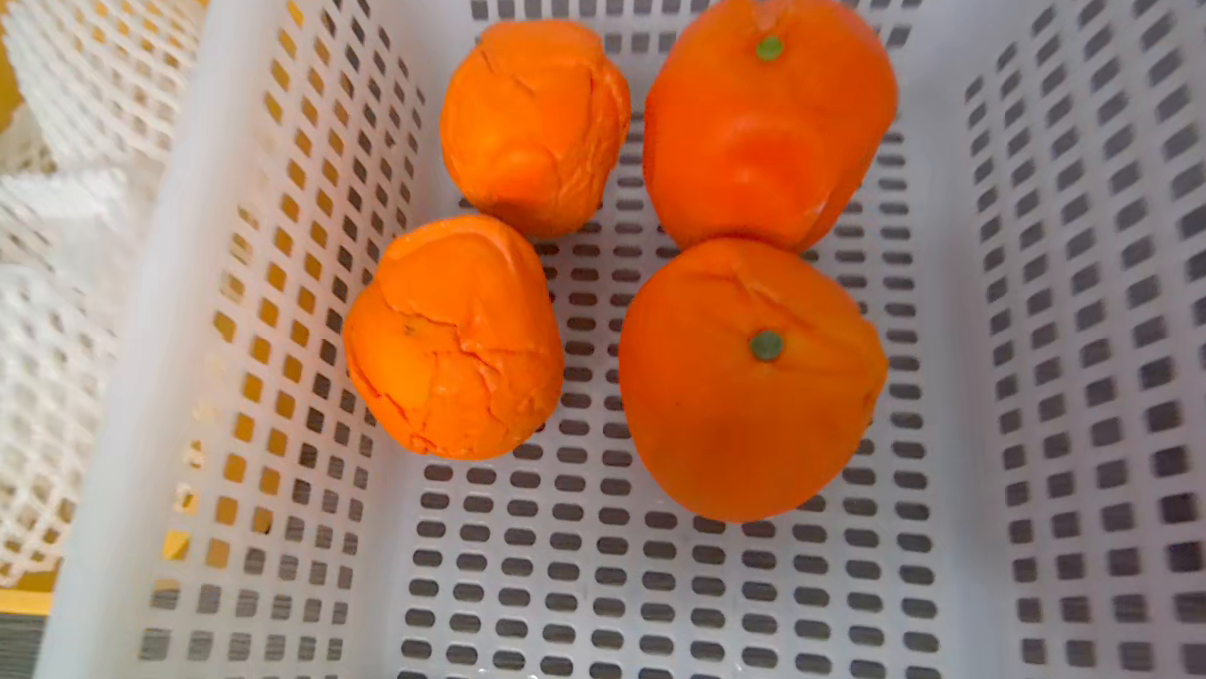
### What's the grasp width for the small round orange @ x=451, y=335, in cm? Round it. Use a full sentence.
The width of the small round orange @ x=451, y=335 is 6 cm.

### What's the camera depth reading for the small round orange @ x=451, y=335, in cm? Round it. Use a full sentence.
The camera sees the small round orange @ x=451, y=335 at a depth of 19 cm.

